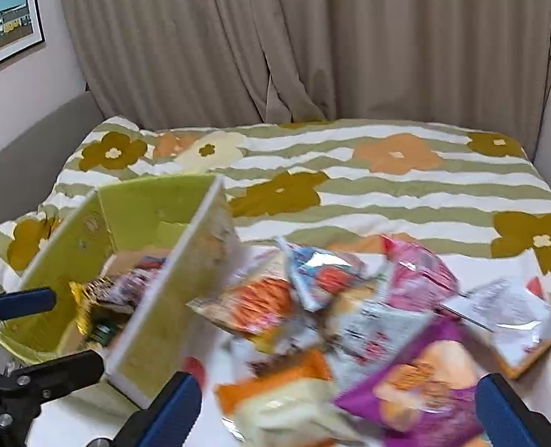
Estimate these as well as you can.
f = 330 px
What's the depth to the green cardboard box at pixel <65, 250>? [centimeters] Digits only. 44.1
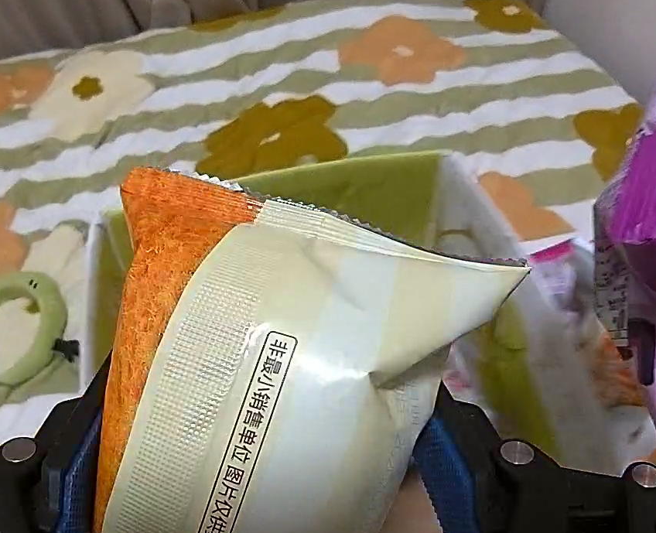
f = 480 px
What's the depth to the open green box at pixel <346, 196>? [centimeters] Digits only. 34.2
